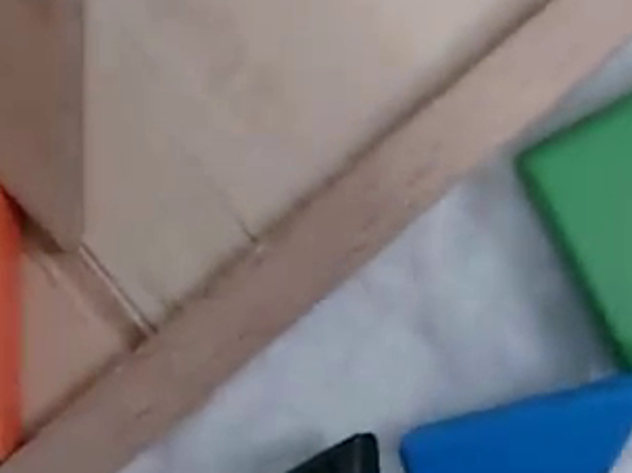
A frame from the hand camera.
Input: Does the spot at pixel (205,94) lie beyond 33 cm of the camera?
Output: No
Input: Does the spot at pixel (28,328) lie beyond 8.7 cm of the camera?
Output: Yes
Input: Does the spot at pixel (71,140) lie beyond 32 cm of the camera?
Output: No
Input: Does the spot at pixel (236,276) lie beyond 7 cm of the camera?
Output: Yes
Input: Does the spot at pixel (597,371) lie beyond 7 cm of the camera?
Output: Yes
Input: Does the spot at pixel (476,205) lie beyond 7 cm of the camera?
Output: Yes
